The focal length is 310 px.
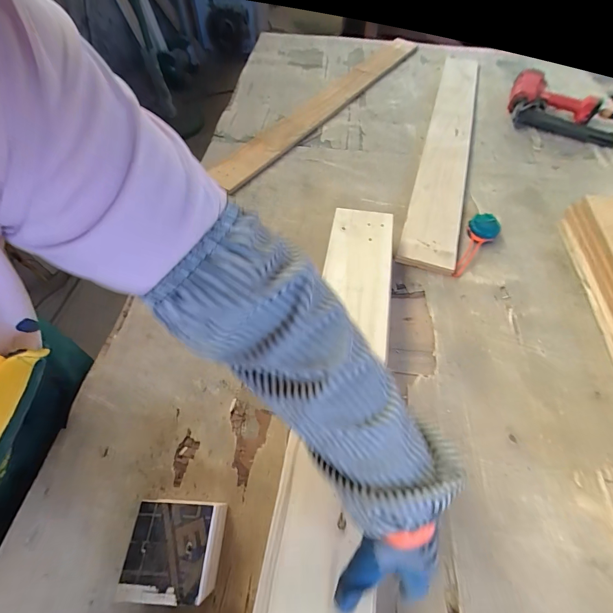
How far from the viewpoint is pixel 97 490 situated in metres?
0.446

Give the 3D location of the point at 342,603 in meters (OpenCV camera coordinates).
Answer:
(0.032, 0.267, 0.275)

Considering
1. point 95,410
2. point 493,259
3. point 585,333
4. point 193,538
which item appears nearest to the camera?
point 193,538

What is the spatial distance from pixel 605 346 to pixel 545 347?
98 mm

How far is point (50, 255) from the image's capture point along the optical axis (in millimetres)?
168

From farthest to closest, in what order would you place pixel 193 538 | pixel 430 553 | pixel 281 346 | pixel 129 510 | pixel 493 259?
pixel 493 259, pixel 129 510, pixel 193 538, pixel 430 553, pixel 281 346

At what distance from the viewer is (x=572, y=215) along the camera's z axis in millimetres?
667

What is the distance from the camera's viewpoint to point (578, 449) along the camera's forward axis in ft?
1.511

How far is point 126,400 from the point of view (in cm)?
50.5

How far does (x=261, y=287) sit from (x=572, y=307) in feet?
2.169

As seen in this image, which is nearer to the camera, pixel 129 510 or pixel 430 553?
pixel 430 553

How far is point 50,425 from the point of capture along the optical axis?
0.481m

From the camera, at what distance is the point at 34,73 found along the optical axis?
0.124 meters

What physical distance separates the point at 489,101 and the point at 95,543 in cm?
130.5

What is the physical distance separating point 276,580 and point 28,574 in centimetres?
33.4

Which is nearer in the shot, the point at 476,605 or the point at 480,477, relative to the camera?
the point at 476,605

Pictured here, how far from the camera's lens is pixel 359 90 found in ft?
2.719

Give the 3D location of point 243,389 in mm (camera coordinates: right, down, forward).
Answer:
(-105, 139, 513)

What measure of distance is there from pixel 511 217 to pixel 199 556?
0.856m

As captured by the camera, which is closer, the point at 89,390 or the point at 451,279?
the point at 89,390

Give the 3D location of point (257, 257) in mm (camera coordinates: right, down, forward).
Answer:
(-30, -31, 191)

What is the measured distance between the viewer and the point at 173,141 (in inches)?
7.18
